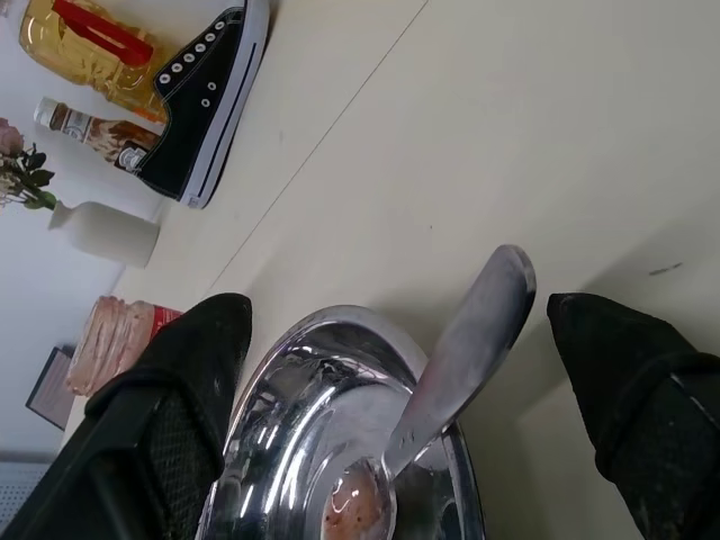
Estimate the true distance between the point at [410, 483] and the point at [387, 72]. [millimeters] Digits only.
202
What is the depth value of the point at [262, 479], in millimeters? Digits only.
180
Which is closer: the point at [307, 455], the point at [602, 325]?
point at [602, 325]
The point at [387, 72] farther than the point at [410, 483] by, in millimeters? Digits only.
112
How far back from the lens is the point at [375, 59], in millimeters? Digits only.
258
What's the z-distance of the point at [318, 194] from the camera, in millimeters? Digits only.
258
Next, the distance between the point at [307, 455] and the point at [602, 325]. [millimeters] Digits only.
130
